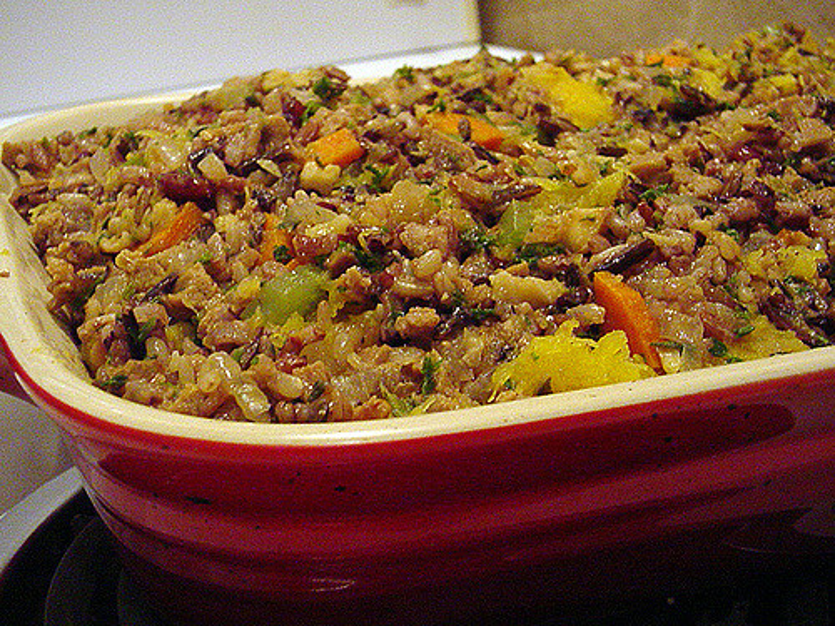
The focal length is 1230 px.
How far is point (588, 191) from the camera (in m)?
0.34
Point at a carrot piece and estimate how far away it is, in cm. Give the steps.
Position in the image: (628, 316)
Opposite edges: (598, 272), (660, 369)
Span in the image = √((660 − 598)² + (369 − 272)²) = 115 px
Actual span ≈ 2.9 cm
Depth = focal length × actual span ÷ span in the image = 1230 × 2.9 ÷ 115 = 31.0 cm
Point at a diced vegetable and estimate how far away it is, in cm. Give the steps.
Position in the image: (568, 363)
Opposite edges: (493, 374), (650, 368)
Span in the image = √((650 − 493)² + (374 − 368)²) = 157 px
Actual span ≈ 3.7 cm
Depth = focal length × actual span ÷ span in the image = 1230 × 3.7 ÷ 157 = 29.0 cm
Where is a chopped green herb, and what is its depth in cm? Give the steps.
Position in the image: (538, 252)
Opposite edges: (516, 256), (563, 247)
Span in the image = √((563 − 516)² + (256 − 247)²) = 48 px
Actual span ≈ 1.3 cm
Depth = focal length × actual span ÷ span in the image = 1230 × 1.3 ÷ 48 = 33.3 cm
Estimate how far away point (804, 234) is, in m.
0.34
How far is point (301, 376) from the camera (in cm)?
29.5
